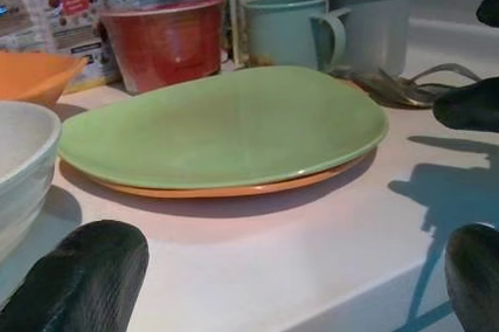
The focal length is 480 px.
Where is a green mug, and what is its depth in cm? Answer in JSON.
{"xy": [291, 29], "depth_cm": 45.2}
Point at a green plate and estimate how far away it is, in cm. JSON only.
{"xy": [198, 120], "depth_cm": 38.3}
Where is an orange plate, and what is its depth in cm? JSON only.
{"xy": [293, 184], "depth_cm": 25.2}
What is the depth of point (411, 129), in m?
0.36
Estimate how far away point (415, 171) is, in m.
0.30
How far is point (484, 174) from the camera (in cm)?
28.7
